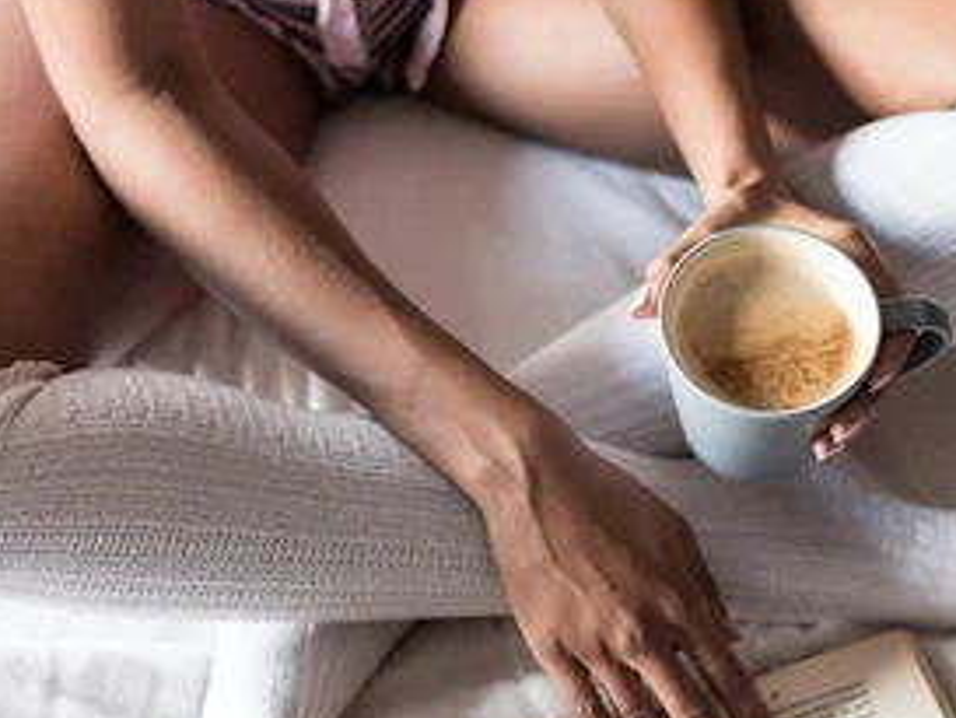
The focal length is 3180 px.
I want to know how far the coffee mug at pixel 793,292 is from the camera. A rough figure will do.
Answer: 120 cm
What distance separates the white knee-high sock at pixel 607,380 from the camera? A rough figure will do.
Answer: 129 cm
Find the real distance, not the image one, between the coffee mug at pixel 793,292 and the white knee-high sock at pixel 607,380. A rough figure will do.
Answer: 12 cm
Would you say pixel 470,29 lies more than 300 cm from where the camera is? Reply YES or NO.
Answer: NO
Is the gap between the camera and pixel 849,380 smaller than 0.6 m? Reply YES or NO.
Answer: NO
